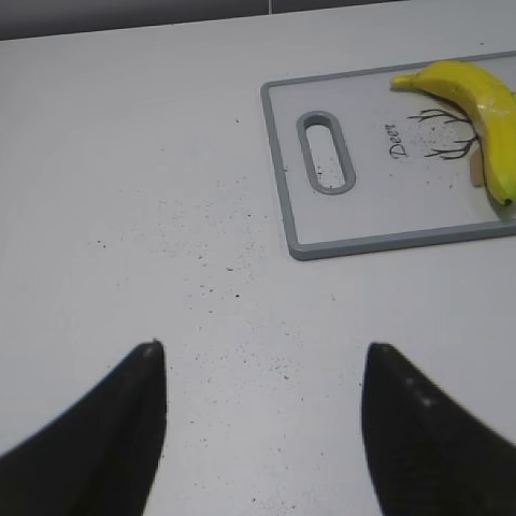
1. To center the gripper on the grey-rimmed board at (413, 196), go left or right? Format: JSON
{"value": "right"}
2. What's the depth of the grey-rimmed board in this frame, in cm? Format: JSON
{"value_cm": 43.6}
